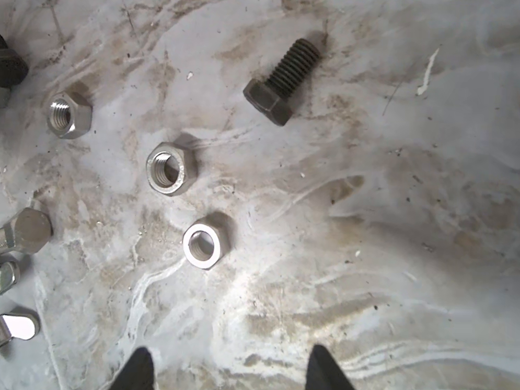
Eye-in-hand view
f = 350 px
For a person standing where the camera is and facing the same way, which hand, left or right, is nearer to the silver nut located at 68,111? left
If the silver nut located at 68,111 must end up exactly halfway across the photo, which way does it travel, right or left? right
